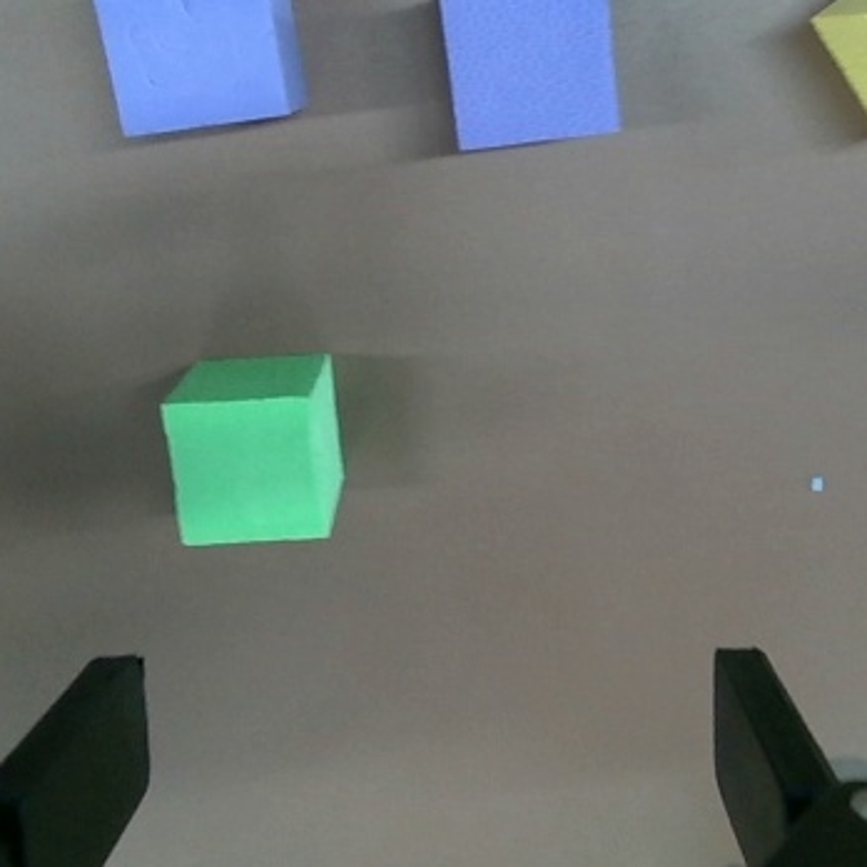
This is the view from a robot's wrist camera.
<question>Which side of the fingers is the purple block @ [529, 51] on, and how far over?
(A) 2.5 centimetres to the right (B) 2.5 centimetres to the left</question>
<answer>(A)</answer>
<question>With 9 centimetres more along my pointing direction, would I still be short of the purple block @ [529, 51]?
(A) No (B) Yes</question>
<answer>(B)</answer>
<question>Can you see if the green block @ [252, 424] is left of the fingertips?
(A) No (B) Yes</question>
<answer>(B)</answer>
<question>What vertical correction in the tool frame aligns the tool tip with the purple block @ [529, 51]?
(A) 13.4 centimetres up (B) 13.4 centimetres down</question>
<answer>(A)</answer>
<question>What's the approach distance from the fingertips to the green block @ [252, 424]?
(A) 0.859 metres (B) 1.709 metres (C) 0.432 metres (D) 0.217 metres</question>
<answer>(D)</answer>
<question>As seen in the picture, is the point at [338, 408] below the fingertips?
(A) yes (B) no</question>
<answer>(B)</answer>
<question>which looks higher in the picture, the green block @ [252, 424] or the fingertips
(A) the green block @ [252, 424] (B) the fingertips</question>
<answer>(A)</answer>
